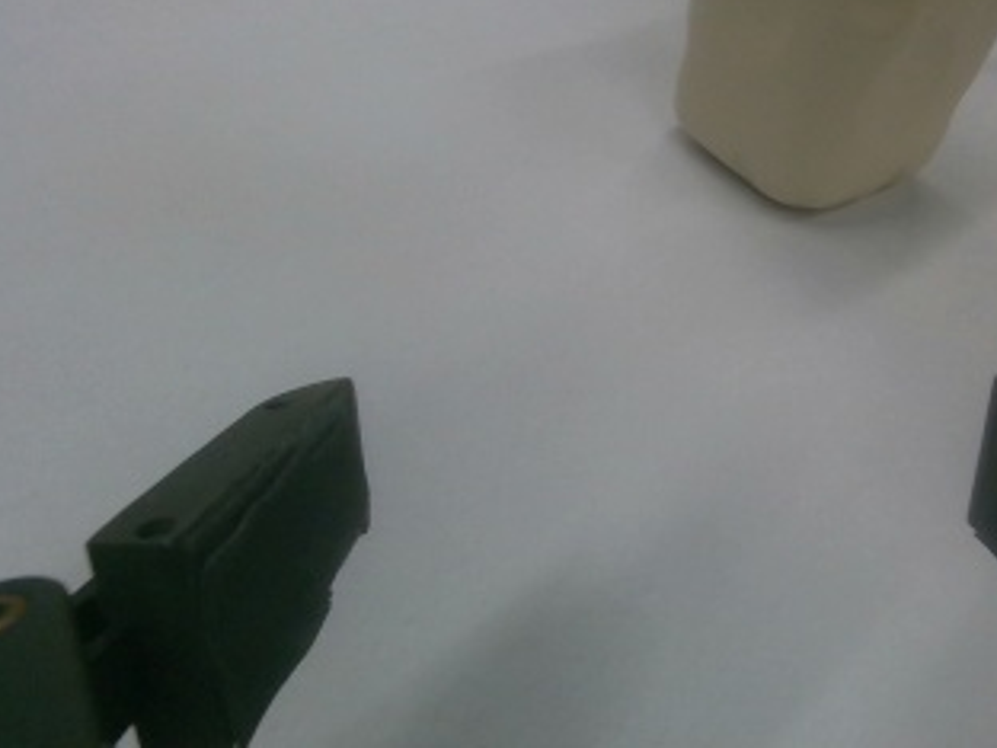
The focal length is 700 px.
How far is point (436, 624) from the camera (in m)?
0.14
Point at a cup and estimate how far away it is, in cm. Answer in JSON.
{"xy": [835, 78], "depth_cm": 20.1}
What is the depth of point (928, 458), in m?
0.18
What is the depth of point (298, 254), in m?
0.21
